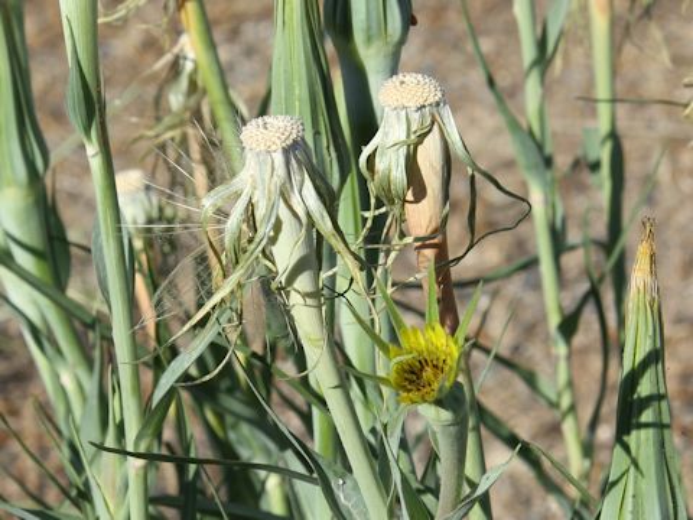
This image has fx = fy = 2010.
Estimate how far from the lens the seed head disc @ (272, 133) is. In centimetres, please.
Depth: 45.6 centimetres.

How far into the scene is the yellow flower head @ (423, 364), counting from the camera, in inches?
Estimated at 18.1 inches.

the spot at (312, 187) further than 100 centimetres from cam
no

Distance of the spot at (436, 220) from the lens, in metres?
Estimated at 0.503 metres.

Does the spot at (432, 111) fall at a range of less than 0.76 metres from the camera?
yes

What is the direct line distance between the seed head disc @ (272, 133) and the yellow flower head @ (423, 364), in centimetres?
About 6.3 centimetres.

